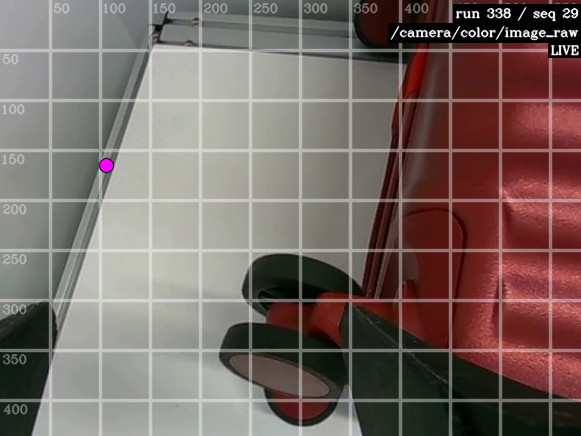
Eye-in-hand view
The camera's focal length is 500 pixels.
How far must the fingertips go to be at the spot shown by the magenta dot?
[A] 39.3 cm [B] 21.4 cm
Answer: A
